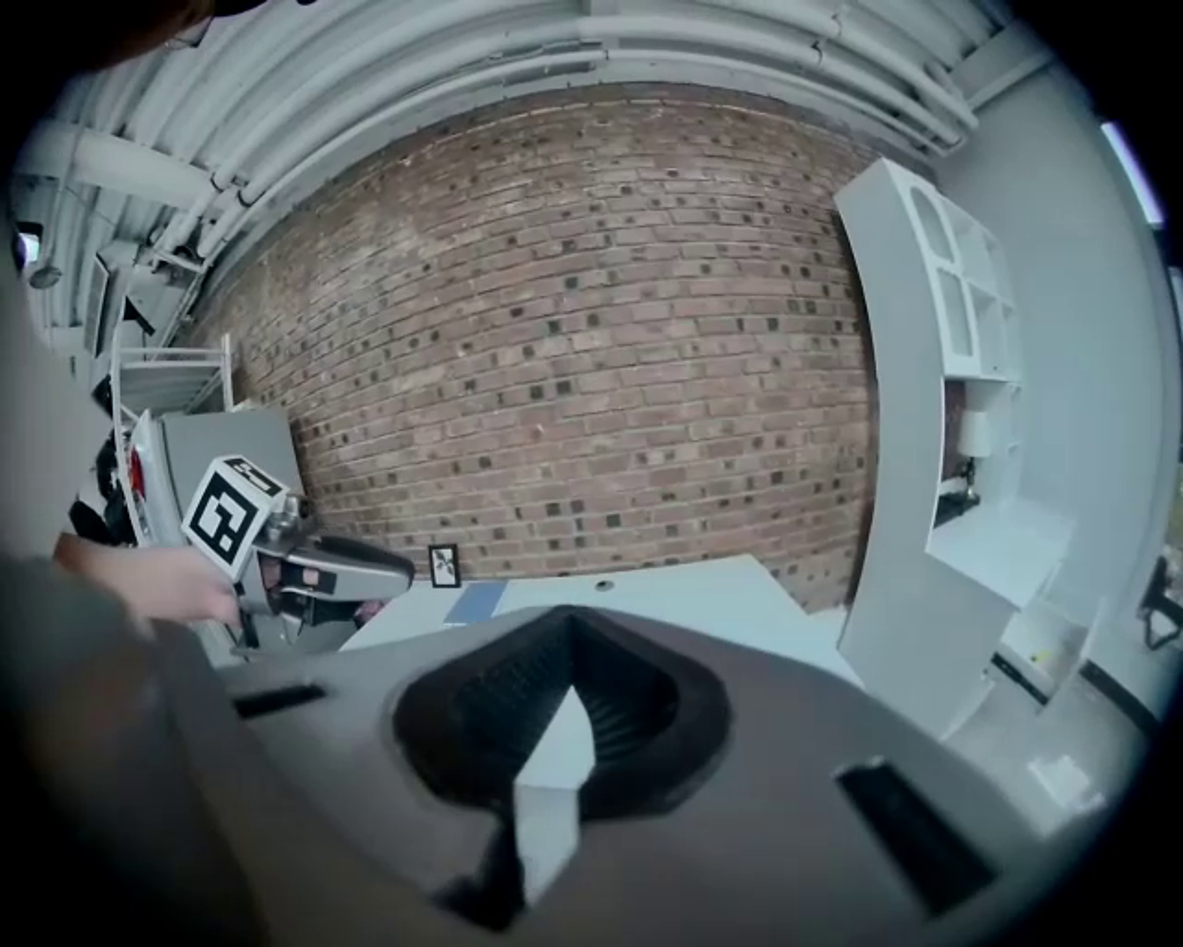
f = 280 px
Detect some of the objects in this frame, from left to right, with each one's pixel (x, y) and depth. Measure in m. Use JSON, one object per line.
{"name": "black picture frame", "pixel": [444, 563], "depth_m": 0.876}
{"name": "blue cloth", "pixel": [479, 602], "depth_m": 0.795}

